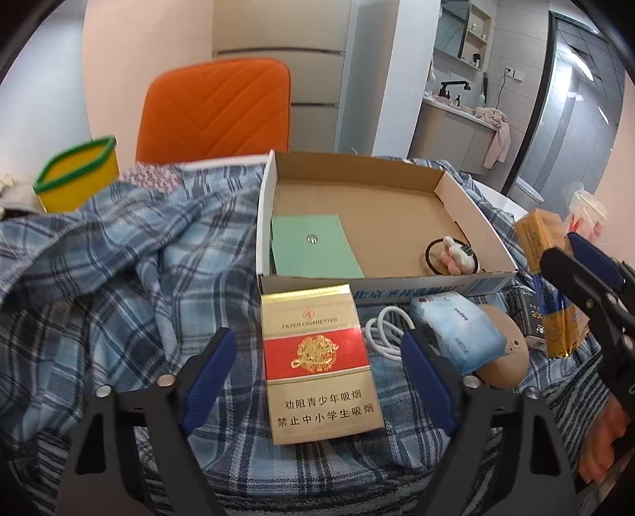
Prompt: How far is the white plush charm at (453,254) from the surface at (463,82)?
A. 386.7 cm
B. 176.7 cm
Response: B. 176.7 cm

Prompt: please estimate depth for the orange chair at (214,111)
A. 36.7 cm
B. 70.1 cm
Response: A. 36.7 cm

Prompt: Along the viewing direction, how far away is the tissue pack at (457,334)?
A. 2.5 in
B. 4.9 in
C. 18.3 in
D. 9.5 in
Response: B. 4.9 in

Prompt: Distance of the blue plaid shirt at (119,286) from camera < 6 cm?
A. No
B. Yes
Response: A. No

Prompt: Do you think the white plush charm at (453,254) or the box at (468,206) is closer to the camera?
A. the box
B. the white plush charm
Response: B. the white plush charm

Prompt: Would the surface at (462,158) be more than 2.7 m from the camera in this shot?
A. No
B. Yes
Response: A. No

